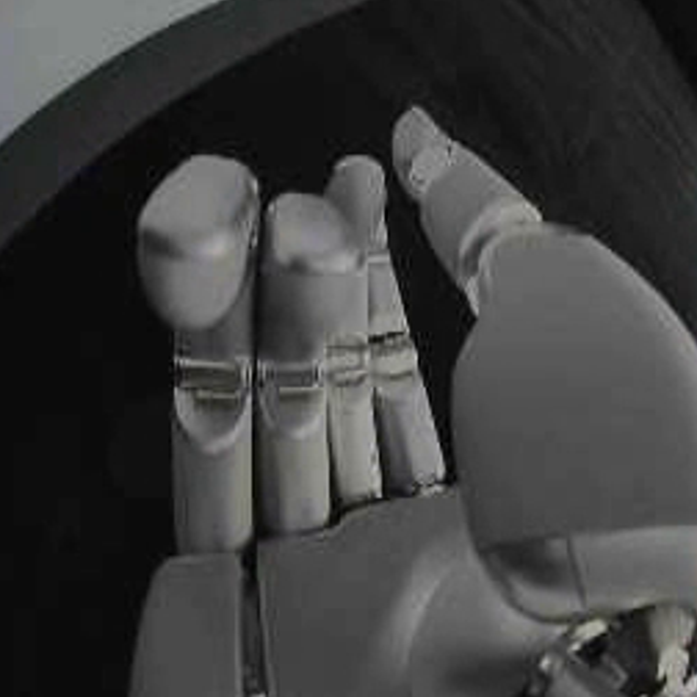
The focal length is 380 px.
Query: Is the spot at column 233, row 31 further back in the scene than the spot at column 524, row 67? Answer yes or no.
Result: No.
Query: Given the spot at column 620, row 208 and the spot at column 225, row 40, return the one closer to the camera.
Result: The spot at column 225, row 40.
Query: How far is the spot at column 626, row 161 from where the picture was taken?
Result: 99.3 centimetres.
